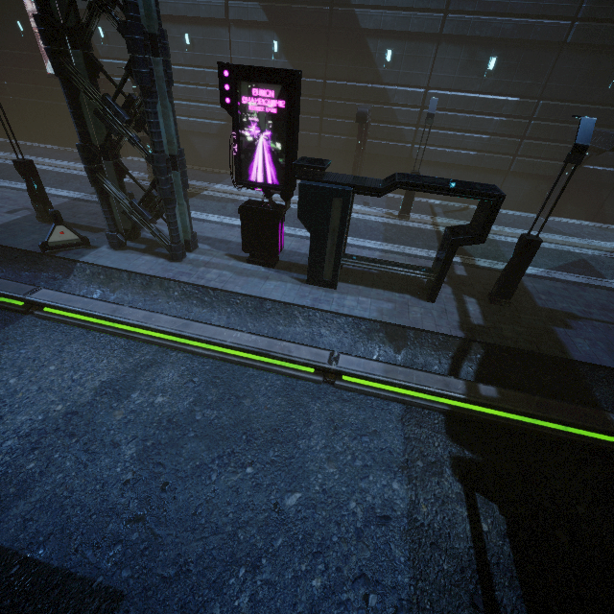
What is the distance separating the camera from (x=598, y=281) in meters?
12.9

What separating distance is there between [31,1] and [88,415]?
28.0 m

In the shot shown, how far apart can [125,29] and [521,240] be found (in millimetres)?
12420

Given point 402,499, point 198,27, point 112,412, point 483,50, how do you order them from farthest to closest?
point 198,27 → point 483,50 → point 112,412 → point 402,499

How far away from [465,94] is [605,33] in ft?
20.1

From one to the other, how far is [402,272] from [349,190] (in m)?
3.37

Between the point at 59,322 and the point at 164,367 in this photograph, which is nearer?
the point at 164,367

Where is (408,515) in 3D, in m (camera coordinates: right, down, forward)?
(2.06, 4.25, 6.26)

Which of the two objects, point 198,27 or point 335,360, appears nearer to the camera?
point 335,360

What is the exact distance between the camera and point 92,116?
999cm

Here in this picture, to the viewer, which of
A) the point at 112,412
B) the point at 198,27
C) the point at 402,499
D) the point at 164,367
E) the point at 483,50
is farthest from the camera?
the point at 198,27

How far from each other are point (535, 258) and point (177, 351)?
624 inches

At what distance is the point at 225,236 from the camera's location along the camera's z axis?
44.9 ft

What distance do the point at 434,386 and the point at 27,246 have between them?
15085mm

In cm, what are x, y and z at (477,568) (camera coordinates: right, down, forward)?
(313, 481, 564)

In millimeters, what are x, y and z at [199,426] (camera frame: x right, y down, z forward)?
(-2627, 2907, 7473)

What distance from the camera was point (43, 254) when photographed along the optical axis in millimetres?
11375

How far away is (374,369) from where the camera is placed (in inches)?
331

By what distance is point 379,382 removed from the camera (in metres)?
8.62

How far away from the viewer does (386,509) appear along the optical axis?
6312 millimetres

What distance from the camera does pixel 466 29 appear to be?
623 inches

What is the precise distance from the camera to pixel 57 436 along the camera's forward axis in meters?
7.00

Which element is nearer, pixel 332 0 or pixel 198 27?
pixel 332 0
